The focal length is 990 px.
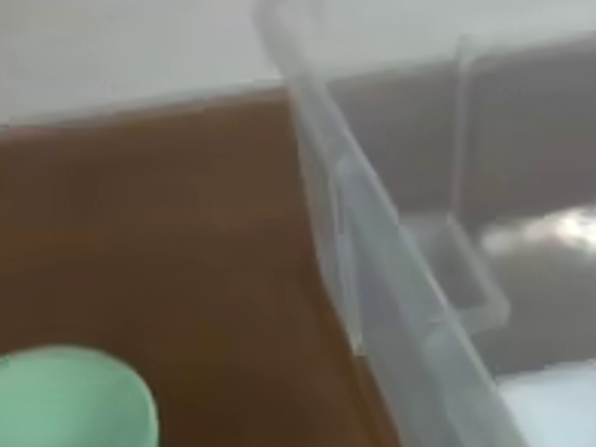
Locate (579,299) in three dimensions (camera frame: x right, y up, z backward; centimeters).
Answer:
(12.2, -3.3, -44.6)

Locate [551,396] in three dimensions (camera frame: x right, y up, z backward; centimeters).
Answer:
(9.8, -6.8, -39.9)

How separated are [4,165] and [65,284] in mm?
138

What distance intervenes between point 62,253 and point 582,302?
25.7 cm

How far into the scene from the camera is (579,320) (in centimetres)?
43.5

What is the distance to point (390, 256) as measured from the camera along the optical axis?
273mm

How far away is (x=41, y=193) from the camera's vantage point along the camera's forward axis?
563 mm

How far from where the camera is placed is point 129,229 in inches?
20.72

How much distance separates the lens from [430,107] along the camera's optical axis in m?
0.461

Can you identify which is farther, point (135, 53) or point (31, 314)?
point (135, 53)

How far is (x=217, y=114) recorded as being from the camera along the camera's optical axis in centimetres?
62.4

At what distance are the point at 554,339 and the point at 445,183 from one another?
0.316ft

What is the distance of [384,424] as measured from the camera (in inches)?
15.79

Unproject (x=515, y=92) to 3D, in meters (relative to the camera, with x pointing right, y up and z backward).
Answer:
(0.099, 0.060, -0.464)

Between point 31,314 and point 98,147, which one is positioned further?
point 98,147

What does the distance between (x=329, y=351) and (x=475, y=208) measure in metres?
0.113

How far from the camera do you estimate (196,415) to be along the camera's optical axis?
16.14 inches

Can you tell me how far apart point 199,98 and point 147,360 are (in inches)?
9.79

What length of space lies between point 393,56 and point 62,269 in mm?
199

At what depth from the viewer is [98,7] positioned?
598 millimetres
